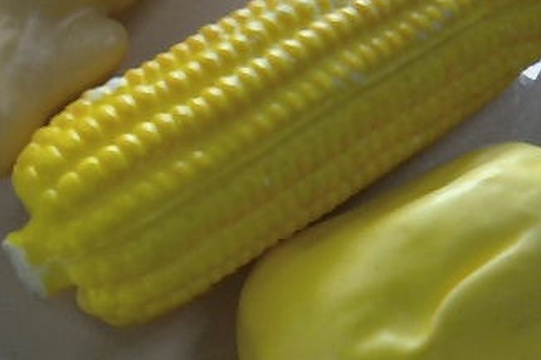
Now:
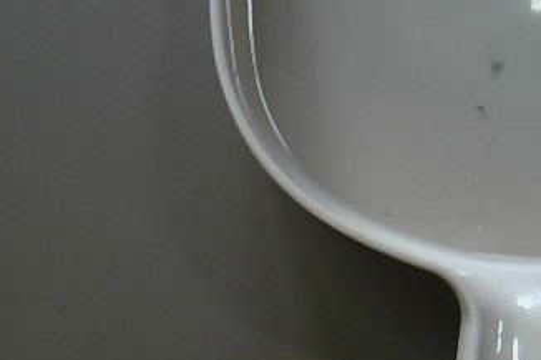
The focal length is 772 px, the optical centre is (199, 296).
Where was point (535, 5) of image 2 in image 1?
out of view
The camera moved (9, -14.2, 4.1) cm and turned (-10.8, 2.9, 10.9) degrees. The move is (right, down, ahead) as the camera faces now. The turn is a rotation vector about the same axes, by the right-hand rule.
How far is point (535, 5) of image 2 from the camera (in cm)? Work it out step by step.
Match in image 1: out of view, so can't triangulate
Depth ≈ 28.8 cm
